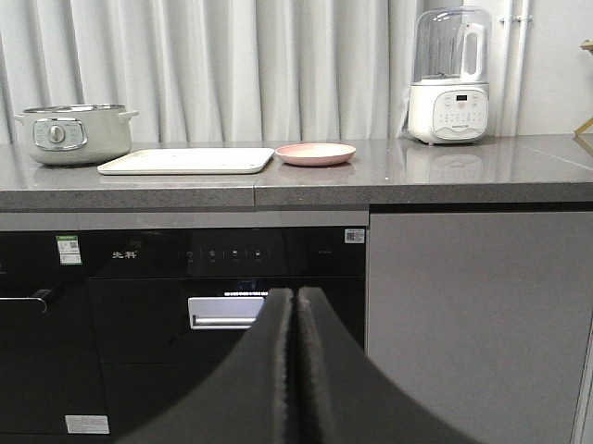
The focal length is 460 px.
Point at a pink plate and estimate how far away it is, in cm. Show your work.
Location: (293, 156)
Endpoints: (277, 154), (353, 154)
Size in the image = 353 - 277 = 76 px
Actual size ~ 17.9 cm
Distance = focal length * actual size / size in the image = 460 * 17.9 / 76 = 108.3 cm
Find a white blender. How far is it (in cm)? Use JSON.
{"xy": [449, 85], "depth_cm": 125.8}
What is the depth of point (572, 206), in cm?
89.0
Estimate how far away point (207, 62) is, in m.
1.439
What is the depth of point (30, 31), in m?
1.482
